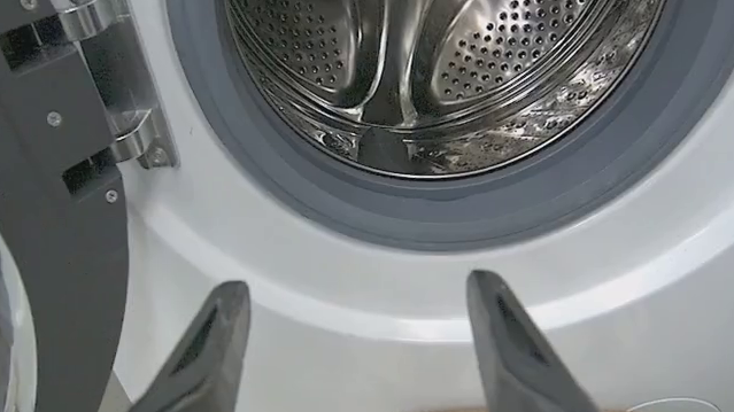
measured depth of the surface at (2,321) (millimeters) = 247
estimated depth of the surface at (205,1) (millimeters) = 328
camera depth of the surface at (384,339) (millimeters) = 453
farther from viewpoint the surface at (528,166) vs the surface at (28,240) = surface at (528,166)
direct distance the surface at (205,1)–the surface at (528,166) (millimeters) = 268
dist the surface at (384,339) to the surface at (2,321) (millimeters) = 279
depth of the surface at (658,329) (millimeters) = 442
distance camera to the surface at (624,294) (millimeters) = 427
